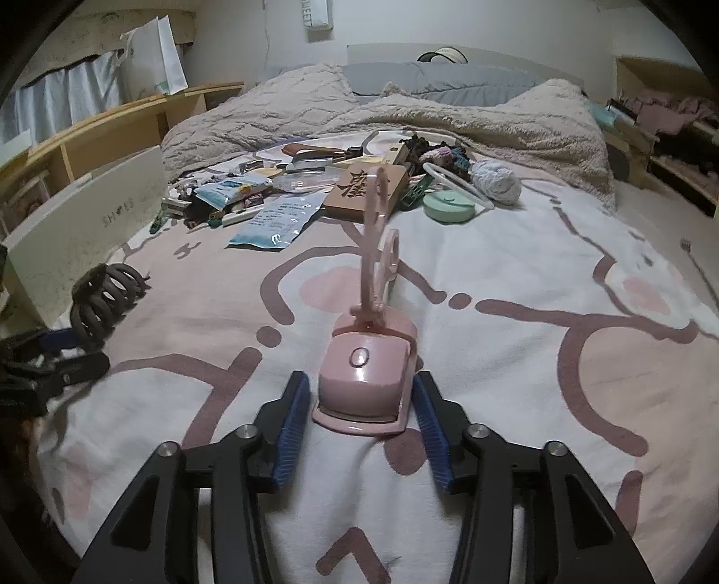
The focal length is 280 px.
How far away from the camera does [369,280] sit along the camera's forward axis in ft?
0.347

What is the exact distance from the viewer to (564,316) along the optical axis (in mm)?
124

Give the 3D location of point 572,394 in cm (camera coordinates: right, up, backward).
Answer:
(9.1, -3.7, -9.1)

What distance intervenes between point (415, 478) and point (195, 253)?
256 millimetres

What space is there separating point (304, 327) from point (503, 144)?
0.491 m

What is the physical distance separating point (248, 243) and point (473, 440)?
0.220 m

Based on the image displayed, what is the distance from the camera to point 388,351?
0.109 m

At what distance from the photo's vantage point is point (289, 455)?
78 millimetres

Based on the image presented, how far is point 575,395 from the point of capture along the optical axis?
9.0 cm

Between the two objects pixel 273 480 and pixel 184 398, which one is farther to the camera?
pixel 184 398

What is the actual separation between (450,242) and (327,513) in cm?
19.1

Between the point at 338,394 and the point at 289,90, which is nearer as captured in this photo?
the point at 338,394

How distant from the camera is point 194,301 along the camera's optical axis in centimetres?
16.3

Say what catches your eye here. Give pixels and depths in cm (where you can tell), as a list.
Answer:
- yarn ball (496,179): 23.1 cm
- blue packet (278,220): 23.7 cm
- pink eyelash curler (366,373): 10.2 cm
- rumpled blanket (449,117): 42.3 cm
- carved wooden block (366,191)
- green round case (449,206): 22.7 cm

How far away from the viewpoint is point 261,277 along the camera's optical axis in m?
0.180

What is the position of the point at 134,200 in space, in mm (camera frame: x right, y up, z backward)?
(-339, 163, -285)

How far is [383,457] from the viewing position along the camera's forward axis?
0.089 m

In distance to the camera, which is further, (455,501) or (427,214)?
(427,214)
